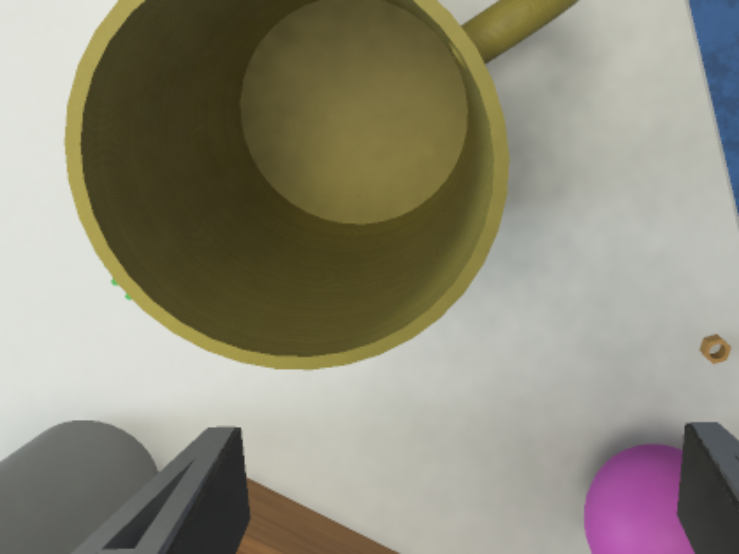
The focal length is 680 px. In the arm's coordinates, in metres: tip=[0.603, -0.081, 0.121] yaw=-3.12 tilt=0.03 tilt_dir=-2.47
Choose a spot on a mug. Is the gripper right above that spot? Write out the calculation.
Mug: pixel (296, 146)
Where the gripper would land: (445, 205)
Gap right in the picture ≈ -0.053 m
Gap up in the picture ≈ 0.023 m
Picture right, in the arm's axes = (cos(yaw), sin(yaw)) = (cos(-3.12), sin(-3.12)) = (-1.000, -0.022)
Picture up, in the arm's axes = (-sin(yaw), cos(yaw)) = (0.022, -1.000)
Move = gap right * picture right + gap up * picture up = -0.053 * (-1.000, -0.022) + 0.023 * (0.022, -1.000) = (0.054, -0.022) m
Goal = tip + move = (0.603, -0.081) + (0.054, -0.022) = (0.657, -0.103) m
Length of the move = sqrt(0.054^2 + (-0.022)^2) = 0.058 m
Lined up (within 0.02 m)? 0.058 >= 0.02, so no
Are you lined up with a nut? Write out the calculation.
Nut: pixel (720, 352)
Where the gripper would land: (445, 205)
Gap right in the picture ≈ 0.108 m
Gap up in the picture ≈ -0.061 m
Picture right, in the arm's axes = (cos(yaw), sin(yaw)) = (cos(-3.12), sin(-3.12)) = (-1.000, -0.022)
Picture up, in the arm's axes = (-sin(yaw), cos(yaw)) = (0.022, -1.000)
Move = gap right * picture right + gap up * picture up = 0.108 * (-1.000, -0.022) + (-0.061) * (0.022, -1.000) = (-0.109, 0.059) m
Goal = tip + move = (0.603, -0.081) + (-0.109, 0.059) = (0.494, -0.022) m
Length of the move = sqrt((-0.109)^2 + 0.059^2) = 0.124 m
Lined up (within 0.02 m)? 0.124 >= 0.02, so no
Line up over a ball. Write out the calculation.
Ball: pixel (644, 530)
Where the gripper would land: (445, 205)
Gap right in the picture ≈ 0.066 m
Gap up in the picture ≈ -0.103 m
Picture right, in the arm's axes = (cos(yaw), sin(yaw)) = (cos(-3.12), sin(-3.12)) = (-1.000, -0.022)
Picture up, in the arm's axes = (-sin(yaw), cos(yaw)) = (0.022, -1.000)
Move = gap right * picture right + gap up * picture up = 0.066 * (-1.000, -0.022) + (-0.103) * (0.022, -1.000) = (-0.068, 0.102) m
Goal = tip + move = (0.603, -0.081) + (-0.068, 0.102) = (0.535, 0.021) m
Length of the move = sqrt((-0.068)^2 + 0.102^2) = 0.123 m
Lined up already (within 0.02 m)? 0.123 >= 0.02, so no
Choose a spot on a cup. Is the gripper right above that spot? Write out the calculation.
Cup: pixel (11, 528)
Where the gripper would land: (445, 205)
Gap right in the picture ≈ -0.131 m
Gap up in the picture ≈ -0.079 m
Picture right, in the arm's axes = (cos(yaw), sin(yaw)) = (cos(-3.12), sin(-3.12)) = (-1.000, -0.022)
Picture up, in the arm's axes = (-sin(yaw), cos(yaw)) = (0.022, -1.000)
Move = gap right * picture right + gap up * picture up = -0.131 * (-1.000, -0.022) + (-0.079) * (0.022, -1.000) = (0.129, 0.082) m
Goal = tip + move = (0.603, -0.081) + (0.129, 0.082) = (0.732, 0.001) m
Length of the move = sqrt(0.129^2 + 0.082^2) = 0.153 m
Lined up (within 0.02 m)? 0.153 >= 0.02, so no
